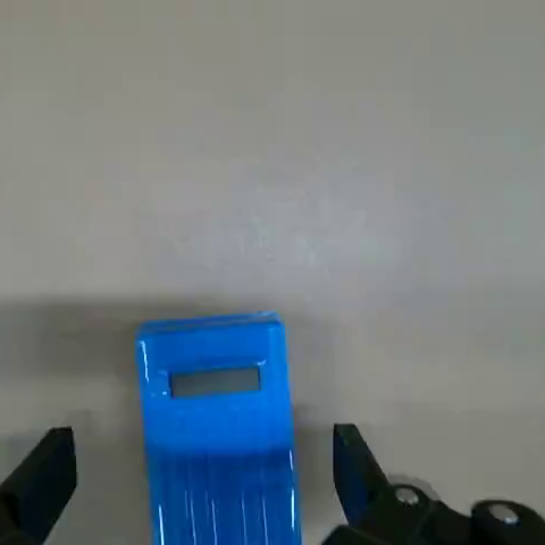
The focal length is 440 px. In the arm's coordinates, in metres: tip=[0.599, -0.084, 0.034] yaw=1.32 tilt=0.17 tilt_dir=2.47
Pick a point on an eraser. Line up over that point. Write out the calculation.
Eraser: pixel (216, 427)
Spot straight below the gripper: (207, 428)
Error right in the image ≈ 0.002 m
Error up in the image ≈ 0.003 m
Image right, in the arm's axes = (cos(yaw), sin(yaw)) = (cos(1.32), sin(1.32)) = (0.248, 0.969)
Image up, in the arm's axes = (-sin(yaw), cos(yaw)) = (-0.969, 0.248)
Move = error right * image right + error up * image up = 0.002 * (0.248, 0.969) + 0.003 * (-0.969, 0.248) = (-0.002, 0.003) m
Goal = tip + move = (0.599, -0.084) + (-0.002, 0.003) = (0.597, -0.081) m
Distance to move = sqrt((-0.002)^2 + 0.003^2) = 0.004 m
Lined up before moving (within 0.02 m)? 0.004 < 0.02, so yes
